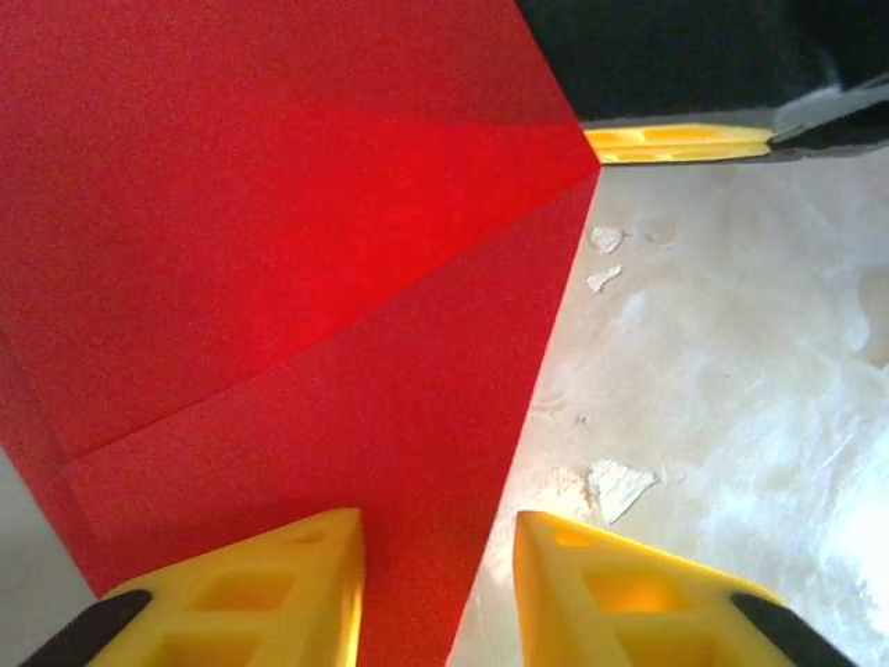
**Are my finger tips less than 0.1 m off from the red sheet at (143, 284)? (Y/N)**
Y

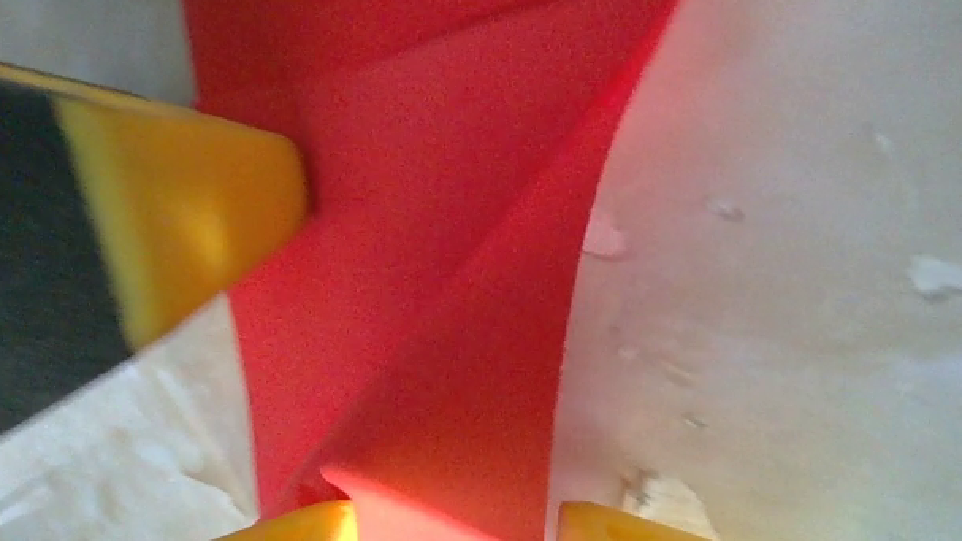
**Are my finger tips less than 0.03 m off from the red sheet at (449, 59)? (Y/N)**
N

